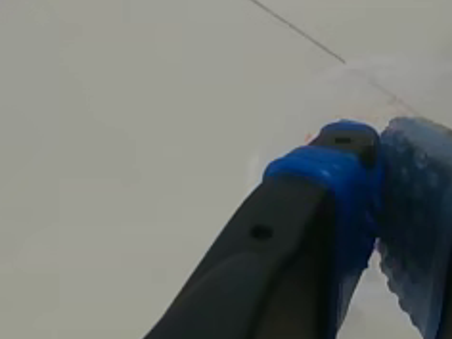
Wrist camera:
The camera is 32 centimeters above the tabletop.
